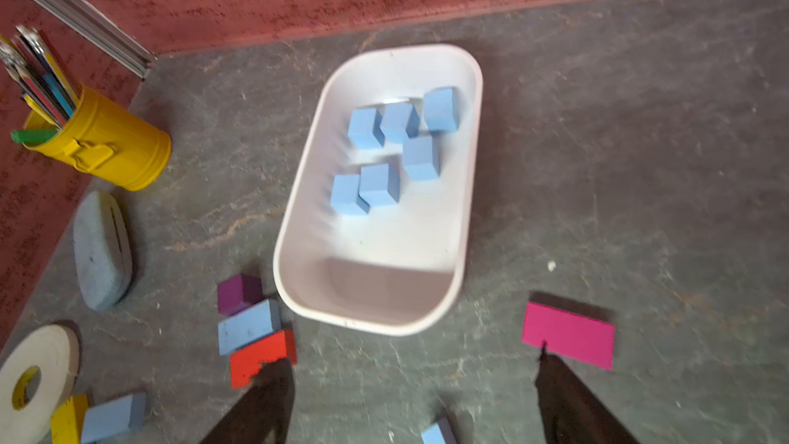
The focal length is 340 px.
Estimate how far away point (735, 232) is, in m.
0.255
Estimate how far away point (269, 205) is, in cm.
40.0
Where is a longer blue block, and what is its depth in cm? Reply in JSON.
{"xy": [254, 324], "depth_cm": 32.9}
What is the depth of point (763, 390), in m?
0.218
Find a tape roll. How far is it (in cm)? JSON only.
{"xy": [15, 418], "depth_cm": 37.7}
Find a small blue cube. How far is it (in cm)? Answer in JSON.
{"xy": [378, 176], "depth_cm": 32.9}
